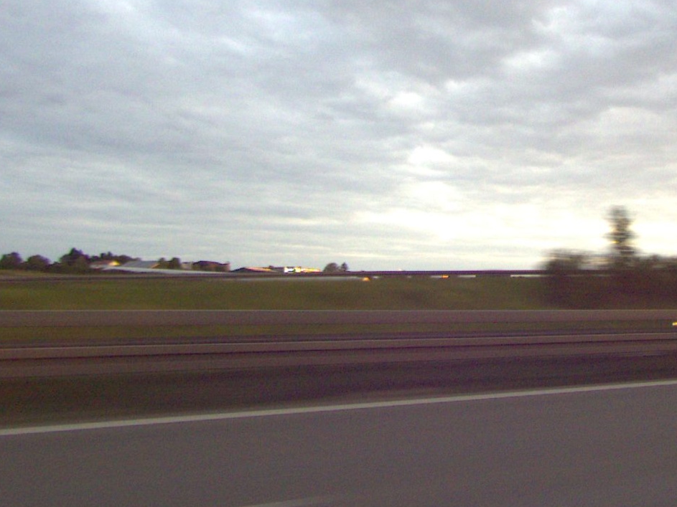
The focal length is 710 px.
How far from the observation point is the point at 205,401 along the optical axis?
9.76 metres

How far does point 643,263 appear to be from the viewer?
165 ft

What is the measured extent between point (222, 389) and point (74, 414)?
2.21m

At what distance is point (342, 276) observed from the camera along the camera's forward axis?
4508 cm

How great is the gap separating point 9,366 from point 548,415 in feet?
19.9

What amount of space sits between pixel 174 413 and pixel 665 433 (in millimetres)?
5498

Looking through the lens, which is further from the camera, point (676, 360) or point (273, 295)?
point (273, 295)

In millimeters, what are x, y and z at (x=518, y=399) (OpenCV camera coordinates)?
(2424, 1888, 9224)

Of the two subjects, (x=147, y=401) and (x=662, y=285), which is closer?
(x=147, y=401)

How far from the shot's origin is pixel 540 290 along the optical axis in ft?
158

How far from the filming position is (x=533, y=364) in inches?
533

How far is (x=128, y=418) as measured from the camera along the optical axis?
827 centimetres

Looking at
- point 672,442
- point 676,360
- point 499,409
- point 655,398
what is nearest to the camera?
point 672,442

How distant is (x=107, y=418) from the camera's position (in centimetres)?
838

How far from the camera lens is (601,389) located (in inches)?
394

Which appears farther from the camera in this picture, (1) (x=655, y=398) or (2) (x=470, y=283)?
(2) (x=470, y=283)

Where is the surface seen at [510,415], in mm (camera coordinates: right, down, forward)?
(2007, 1826, 7996)

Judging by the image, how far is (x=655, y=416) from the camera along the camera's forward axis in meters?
7.85

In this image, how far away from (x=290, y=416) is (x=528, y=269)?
46171mm

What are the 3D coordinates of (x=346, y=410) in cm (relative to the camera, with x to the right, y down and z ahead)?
(11, 181, 853)

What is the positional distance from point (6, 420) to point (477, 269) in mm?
44113

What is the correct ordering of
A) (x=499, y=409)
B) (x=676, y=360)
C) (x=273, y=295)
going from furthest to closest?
(x=273, y=295)
(x=676, y=360)
(x=499, y=409)

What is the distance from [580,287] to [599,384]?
38.2 meters
